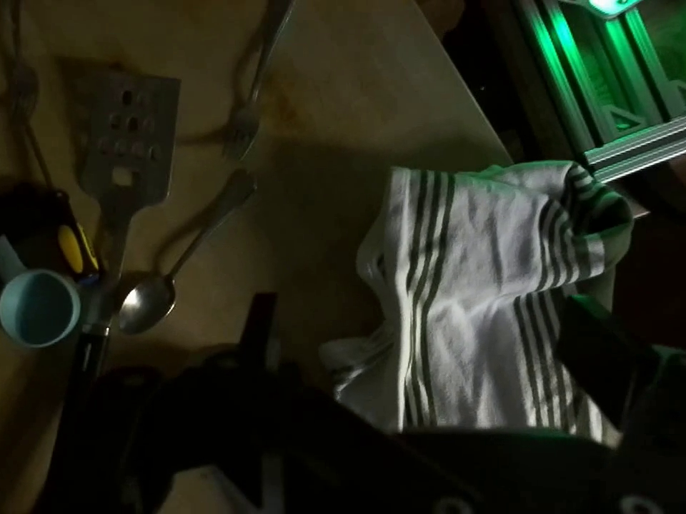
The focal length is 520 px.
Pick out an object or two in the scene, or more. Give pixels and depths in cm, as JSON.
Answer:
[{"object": "slotted metal spatula", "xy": [118, 218], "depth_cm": 50.9}, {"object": "silvery oval-bowled metal spoon", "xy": [151, 302], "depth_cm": 50.3}]

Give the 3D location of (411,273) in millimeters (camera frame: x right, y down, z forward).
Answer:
(58, 14, 450)

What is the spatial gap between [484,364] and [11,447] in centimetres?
45.4

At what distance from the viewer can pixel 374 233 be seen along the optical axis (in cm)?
47.4

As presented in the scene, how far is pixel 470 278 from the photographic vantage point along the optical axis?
0.459 m

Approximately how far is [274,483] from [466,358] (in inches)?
16.02

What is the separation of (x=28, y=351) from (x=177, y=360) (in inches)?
5.76

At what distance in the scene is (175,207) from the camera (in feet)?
1.684

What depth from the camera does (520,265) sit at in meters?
0.457

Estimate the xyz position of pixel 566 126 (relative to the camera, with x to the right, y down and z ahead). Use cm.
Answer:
(26.7, -15.6, 64.4)

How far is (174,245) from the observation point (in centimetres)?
51.0

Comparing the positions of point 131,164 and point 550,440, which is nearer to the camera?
point 550,440

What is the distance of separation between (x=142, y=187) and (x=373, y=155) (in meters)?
0.231

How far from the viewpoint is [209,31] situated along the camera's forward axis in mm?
528

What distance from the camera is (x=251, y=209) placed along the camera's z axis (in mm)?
515

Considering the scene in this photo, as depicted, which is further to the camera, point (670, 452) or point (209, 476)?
point (209, 476)

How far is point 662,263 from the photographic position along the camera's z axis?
59.66 inches
